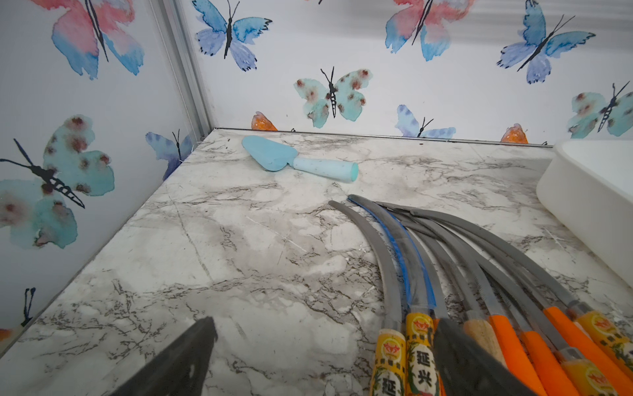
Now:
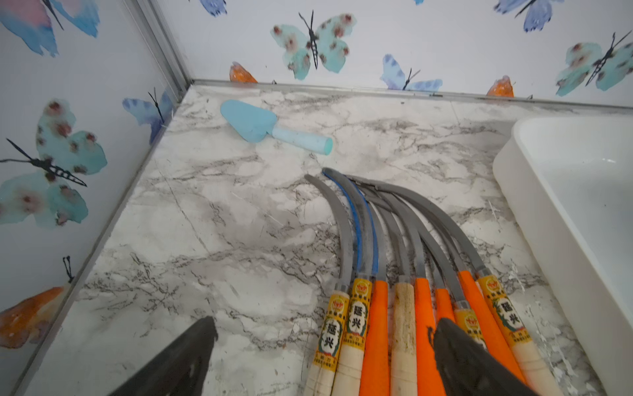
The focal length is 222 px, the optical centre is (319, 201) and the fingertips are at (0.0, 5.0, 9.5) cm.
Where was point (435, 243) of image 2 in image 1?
[500, 273]
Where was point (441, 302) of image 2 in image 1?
[536, 350]
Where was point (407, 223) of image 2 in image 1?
[459, 251]
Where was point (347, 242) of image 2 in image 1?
[388, 270]
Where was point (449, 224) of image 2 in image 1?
[511, 252]
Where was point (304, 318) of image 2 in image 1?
[341, 374]
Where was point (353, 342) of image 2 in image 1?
out of view
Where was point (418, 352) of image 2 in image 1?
out of view
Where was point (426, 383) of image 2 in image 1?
out of view
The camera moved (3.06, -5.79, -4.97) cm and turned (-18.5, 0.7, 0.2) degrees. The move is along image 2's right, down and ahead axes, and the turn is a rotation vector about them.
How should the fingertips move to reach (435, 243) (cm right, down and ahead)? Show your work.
Same point in image 1: (500, 273)
Lens distortion: small
With the camera's turn undone = (500, 273) rotated by (18.5, -0.7, -0.2) degrees = (487, 198)
Parallax in x = 487 - 435 = 52 px
Pixels from centre = 487 - 319 = 168 px
Depth = (focal length × move right - pixels from centre × move ahead) / parallax = (222 × 3.06 - 168 × (-4.97)) / 52 = (679.32 - (-834.96)) / 52 = 1514.28 / 52 = 29.1 cm
Right of the camera ≈ 15.2 cm
Down from the camera ≈ 5.1 cm
From the fingertips = (right, down, depth) - fingertips = (15.2, 5.1, 29.1) - (0.0, 5.0, 9.5) = (15.2, 0.1, 19.6) cm
Between the fingers? no
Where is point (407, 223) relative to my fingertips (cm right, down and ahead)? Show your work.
Same point in image 1: (459, 251)
Lens distortion: small
With the camera's turn undone = (459, 251) rotated by (18.5, -0.7, -0.2) degrees = (453, 178)
Parallax in x = 453 - 407 = 46 px
Pixels from centre = 453 - 319 = 134 px
Depth = (focal length × move right - pixels from centre × move ahead) / parallax = (222 × 3.06 - 134 × (-4.97)) / 46 = (679.32 - (-665.98)) / 46 = 1345.3 / 46 = 29.2 cm
Right of the camera ≈ 11.6 cm
Down from the camera ≈ 2.7 cm
From the fingertips = (right, down, depth) - fingertips = (11.6, 2.7, 29.2) - (0.0, 5.0, 9.5) = (11.6, -2.3, 19.7) cm
Between the fingers? no
